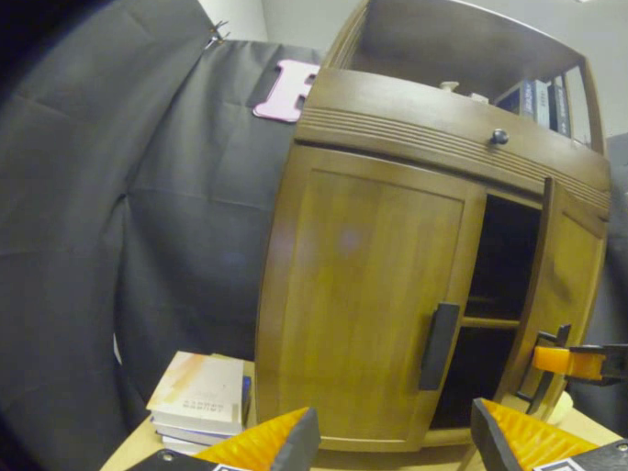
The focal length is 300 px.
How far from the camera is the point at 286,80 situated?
73.1 cm

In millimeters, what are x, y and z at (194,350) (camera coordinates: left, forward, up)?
(340, 689, -326)

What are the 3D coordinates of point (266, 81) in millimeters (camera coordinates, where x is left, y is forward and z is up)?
(163, 725, 492)

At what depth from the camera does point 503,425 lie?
0.075 meters

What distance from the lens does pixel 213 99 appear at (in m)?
0.701

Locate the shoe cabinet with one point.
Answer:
(447, 131)

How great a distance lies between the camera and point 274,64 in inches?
28.69

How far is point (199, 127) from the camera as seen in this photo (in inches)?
27.34

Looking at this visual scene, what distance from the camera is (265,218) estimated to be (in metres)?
0.705

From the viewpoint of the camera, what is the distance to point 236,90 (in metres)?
0.712

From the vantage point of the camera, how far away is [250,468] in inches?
2.69
